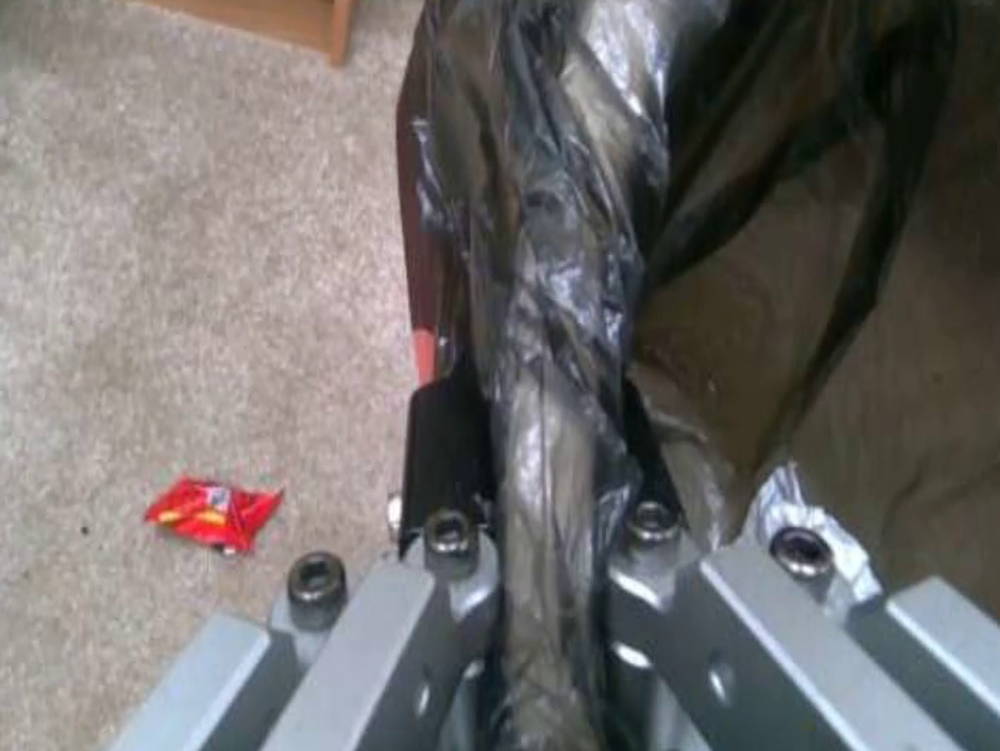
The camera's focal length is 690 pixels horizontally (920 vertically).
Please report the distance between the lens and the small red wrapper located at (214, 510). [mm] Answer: 436
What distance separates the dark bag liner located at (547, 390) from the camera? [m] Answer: 0.110
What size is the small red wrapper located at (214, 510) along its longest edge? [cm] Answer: 7.0
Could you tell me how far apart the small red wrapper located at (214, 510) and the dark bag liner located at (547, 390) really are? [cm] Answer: 37.2
